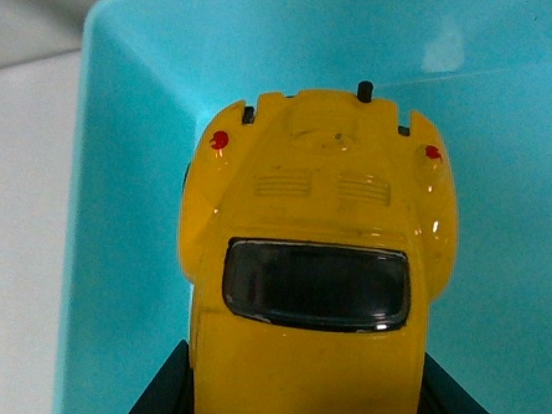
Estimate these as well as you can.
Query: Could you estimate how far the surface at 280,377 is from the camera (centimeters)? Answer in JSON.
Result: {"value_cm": 7.0}
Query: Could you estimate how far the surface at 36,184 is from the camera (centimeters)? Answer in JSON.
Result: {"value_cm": 32.5}
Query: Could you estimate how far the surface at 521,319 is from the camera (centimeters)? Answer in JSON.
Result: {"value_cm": 23.5}
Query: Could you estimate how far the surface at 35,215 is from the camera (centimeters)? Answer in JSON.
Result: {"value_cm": 32.0}
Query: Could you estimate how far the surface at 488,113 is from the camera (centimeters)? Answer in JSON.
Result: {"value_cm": 26.2}
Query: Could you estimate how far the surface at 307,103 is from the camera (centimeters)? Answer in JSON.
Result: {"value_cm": 8.1}
